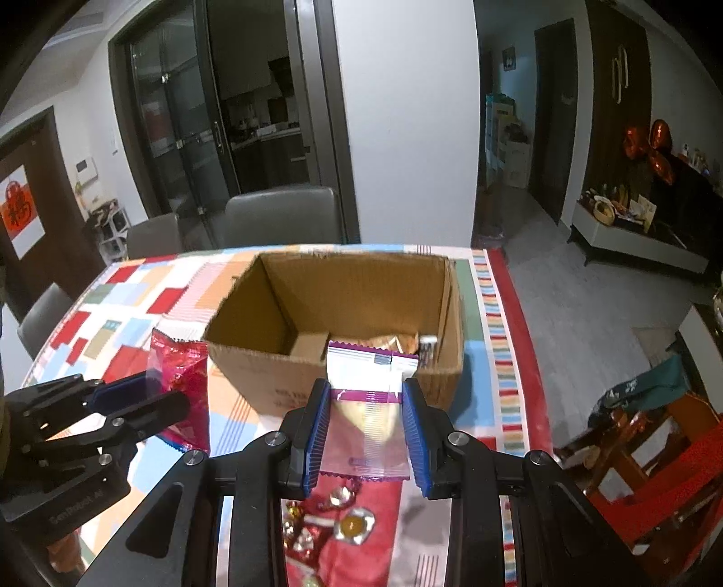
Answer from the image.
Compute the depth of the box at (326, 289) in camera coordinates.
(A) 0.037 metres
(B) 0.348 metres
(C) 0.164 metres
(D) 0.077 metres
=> B
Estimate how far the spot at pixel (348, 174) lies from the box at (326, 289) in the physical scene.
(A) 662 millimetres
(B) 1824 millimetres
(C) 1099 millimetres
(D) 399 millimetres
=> C
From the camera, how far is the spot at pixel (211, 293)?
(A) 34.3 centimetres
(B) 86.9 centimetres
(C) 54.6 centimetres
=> C
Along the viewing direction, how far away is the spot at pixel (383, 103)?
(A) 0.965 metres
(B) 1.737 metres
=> A
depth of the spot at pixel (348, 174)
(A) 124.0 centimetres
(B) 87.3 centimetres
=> A
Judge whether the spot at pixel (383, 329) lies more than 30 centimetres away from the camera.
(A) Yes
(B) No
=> A
